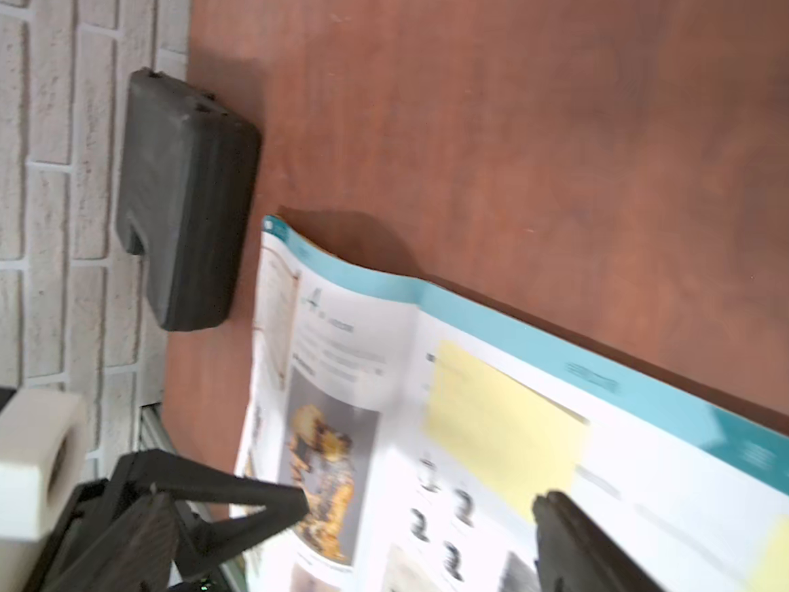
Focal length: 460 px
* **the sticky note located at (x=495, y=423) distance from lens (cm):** 21
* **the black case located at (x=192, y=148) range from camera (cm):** 37
